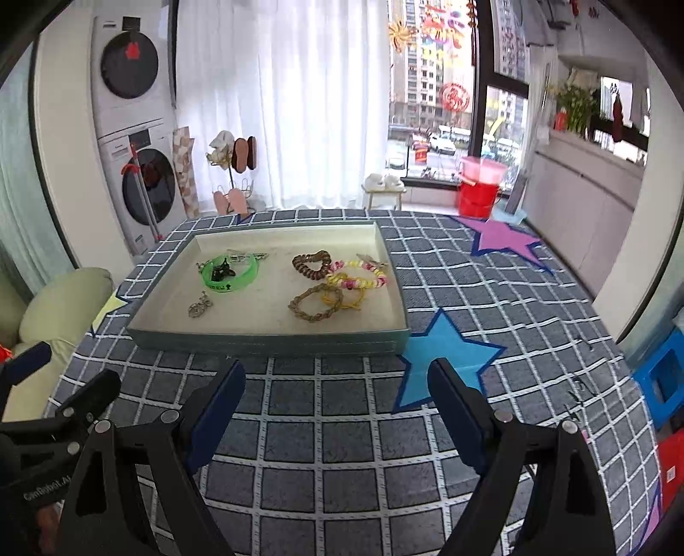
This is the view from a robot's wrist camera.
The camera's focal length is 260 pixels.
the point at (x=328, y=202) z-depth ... 189 centimeters.
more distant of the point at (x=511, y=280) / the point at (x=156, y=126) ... The point at (x=156, y=126).
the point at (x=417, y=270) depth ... 33 centimeters.
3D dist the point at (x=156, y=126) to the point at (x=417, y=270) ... 180 centimeters.
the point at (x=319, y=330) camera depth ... 25 centimeters.
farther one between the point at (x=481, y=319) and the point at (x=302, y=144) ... The point at (x=302, y=144).
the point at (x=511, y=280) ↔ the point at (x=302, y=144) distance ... 170 centimeters.
